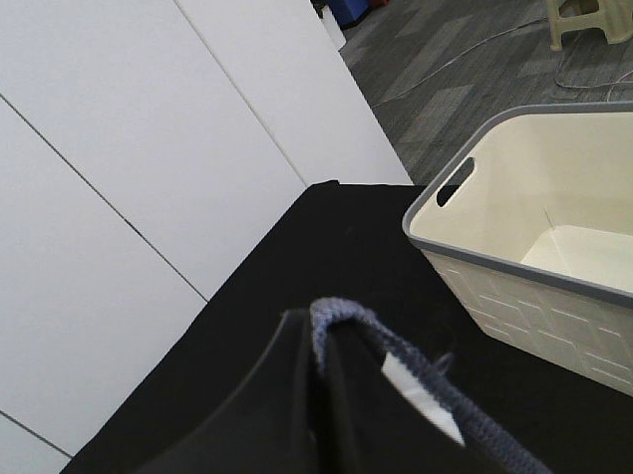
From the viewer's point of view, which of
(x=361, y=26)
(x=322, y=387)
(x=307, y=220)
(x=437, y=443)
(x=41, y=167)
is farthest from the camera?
(x=361, y=26)

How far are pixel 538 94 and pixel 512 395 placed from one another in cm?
212.5

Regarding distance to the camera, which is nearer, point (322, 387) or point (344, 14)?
point (322, 387)

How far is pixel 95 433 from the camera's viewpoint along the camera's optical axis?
1.021 m

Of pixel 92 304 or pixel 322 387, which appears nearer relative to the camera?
pixel 322 387

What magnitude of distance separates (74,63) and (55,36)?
0.191ft

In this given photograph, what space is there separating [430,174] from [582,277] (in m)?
1.705

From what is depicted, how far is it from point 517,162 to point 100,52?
853mm

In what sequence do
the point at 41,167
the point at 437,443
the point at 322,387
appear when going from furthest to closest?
the point at 41,167 > the point at 322,387 > the point at 437,443

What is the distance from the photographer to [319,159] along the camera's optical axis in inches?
54.82

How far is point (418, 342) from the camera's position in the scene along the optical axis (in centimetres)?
73.3

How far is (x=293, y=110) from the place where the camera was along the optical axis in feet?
4.384

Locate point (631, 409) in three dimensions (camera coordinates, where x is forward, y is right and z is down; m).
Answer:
(0.519, 0.324, 0.177)

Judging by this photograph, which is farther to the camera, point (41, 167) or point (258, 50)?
point (258, 50)

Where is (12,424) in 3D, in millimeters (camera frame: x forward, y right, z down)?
(933, -564, 348)

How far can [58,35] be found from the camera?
970mm

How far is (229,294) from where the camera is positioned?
112.2 centimetres

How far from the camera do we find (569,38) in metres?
2.573

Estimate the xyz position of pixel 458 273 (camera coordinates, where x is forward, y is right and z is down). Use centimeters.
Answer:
(57.7, 16.5, 4.2)

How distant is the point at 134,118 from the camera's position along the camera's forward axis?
106.6 centimetres

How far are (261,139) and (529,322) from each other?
0.879 metres

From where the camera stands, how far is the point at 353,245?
0.997 metres

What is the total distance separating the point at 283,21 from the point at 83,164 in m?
0.671
